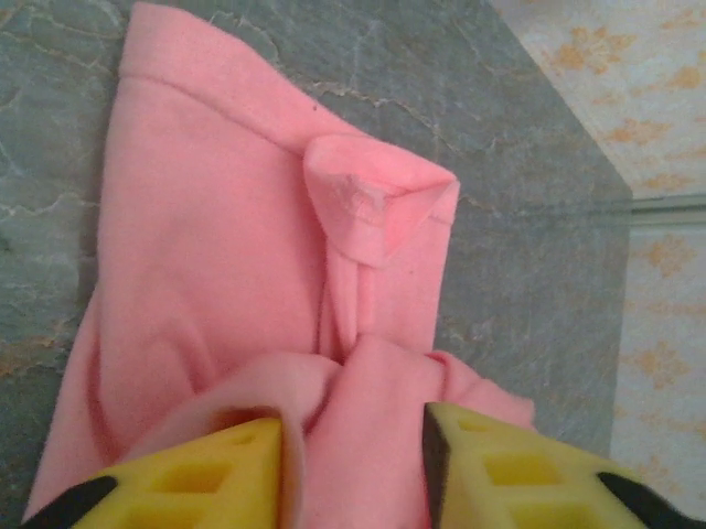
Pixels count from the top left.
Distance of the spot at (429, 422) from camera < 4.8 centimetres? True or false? false
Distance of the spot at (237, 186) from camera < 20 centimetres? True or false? true
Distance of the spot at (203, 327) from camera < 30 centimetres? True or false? true
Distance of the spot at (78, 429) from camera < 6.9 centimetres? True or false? false
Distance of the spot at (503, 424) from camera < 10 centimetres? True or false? true
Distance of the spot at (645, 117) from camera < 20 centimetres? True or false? false
